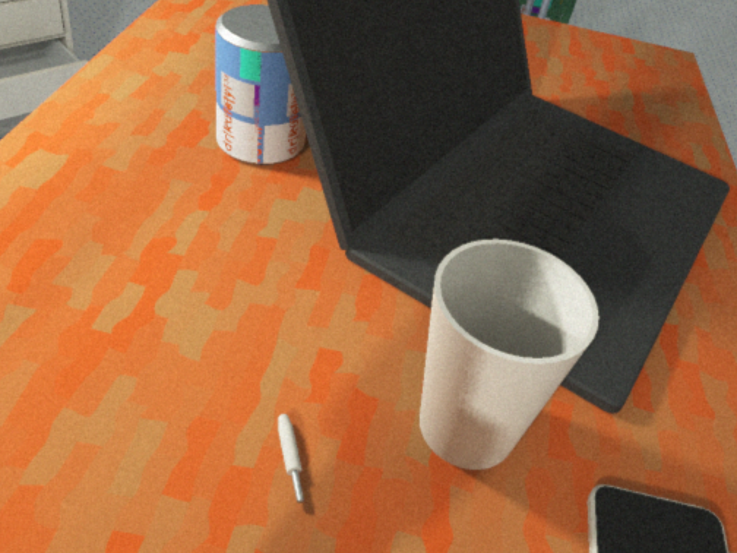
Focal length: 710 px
<question>depth from camera for the surface at 54,234
Report lengths in centimeters. Leave out the unit.</question>
<answer>50.4</answer>
<question>Give the 3D distance separating the laptop at 474,132 and the cup at 506,318. Report lengths in centimeters. Leave out the unit.</question>
<answer>26.9</answer>
<question>Which is closer to the camera if you compare the surface at 619,60 and the plug at 290,454?</question>
<answer>plug at 290,454</answer>
